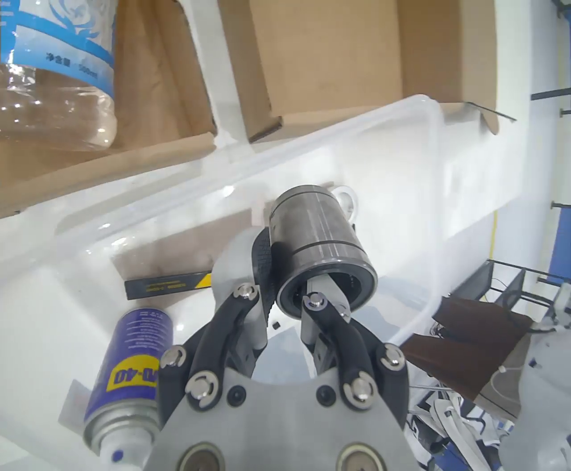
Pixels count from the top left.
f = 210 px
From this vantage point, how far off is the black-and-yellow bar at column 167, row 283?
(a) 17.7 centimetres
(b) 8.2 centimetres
a
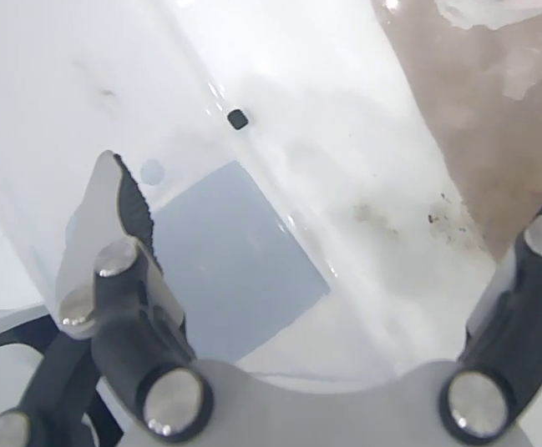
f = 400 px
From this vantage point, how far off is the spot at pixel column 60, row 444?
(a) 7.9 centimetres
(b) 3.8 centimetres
a
